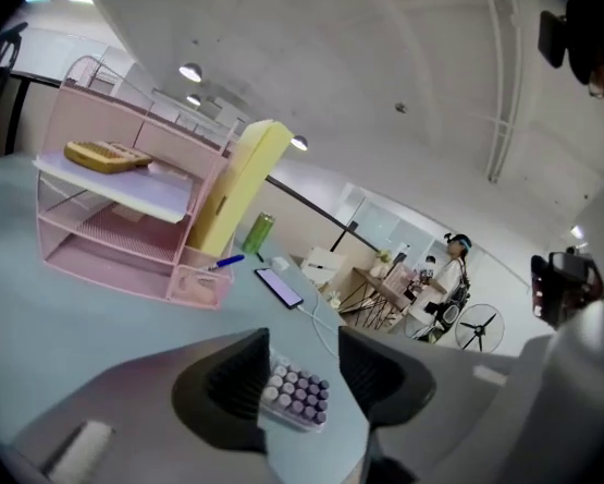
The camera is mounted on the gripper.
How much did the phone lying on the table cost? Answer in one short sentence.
The photo can't show what the phone cost.
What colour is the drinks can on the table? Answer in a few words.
It is green.
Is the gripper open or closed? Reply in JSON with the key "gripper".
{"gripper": "open"}
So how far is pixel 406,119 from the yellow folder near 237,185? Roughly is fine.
3.9 metres
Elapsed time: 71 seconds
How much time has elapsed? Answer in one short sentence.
The elapsed time is 71 seconds.
